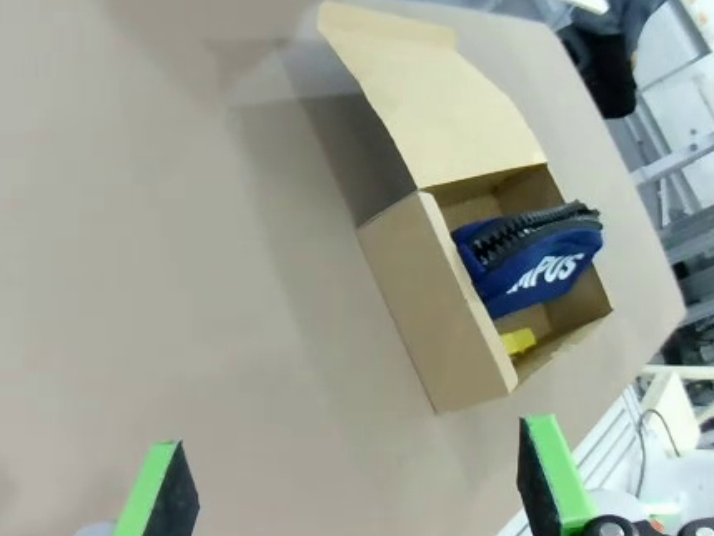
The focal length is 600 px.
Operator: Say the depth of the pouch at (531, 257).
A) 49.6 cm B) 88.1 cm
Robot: A
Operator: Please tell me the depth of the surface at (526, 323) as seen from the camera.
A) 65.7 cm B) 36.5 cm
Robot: A
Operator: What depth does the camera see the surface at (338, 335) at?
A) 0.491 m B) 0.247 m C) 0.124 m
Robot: A
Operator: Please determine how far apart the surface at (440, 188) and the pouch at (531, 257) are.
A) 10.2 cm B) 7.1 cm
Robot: A
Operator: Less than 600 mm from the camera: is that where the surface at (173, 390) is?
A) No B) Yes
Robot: B
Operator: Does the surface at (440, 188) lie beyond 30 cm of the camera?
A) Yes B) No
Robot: A
